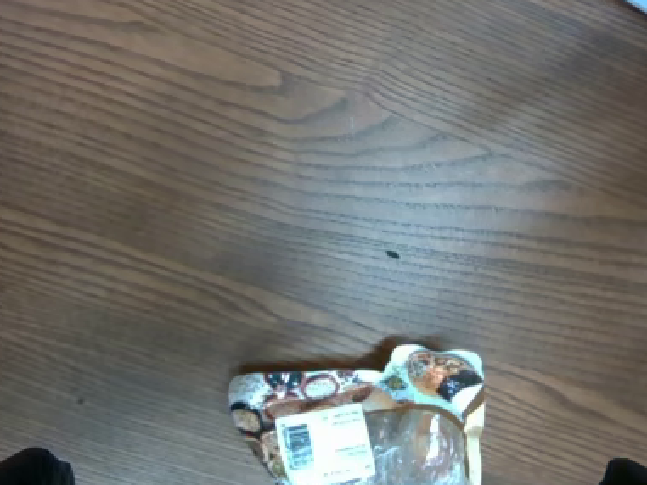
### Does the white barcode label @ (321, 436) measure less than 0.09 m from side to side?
Yes

